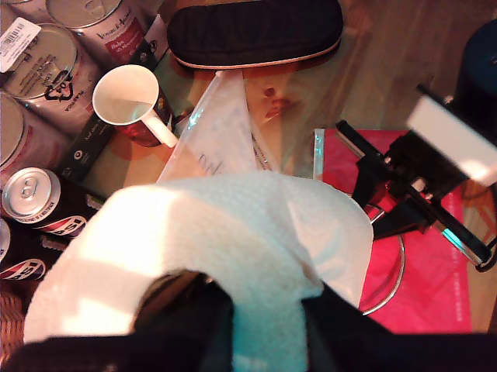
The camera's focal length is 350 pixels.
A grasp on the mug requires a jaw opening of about 74 mm.
